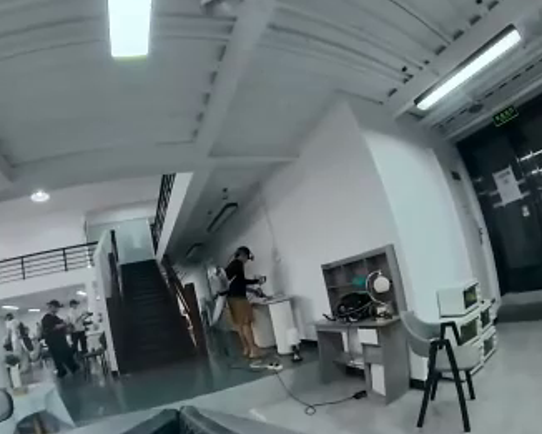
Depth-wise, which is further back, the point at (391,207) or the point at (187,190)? The point at (187,190)
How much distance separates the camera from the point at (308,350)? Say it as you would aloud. Three hundred thirty-seven centimetres
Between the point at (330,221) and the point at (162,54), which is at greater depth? The point at (330,221)
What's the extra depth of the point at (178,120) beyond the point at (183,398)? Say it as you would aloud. Fifty-two centimetres
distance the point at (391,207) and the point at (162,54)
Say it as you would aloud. Two hundred forty-two centimetres
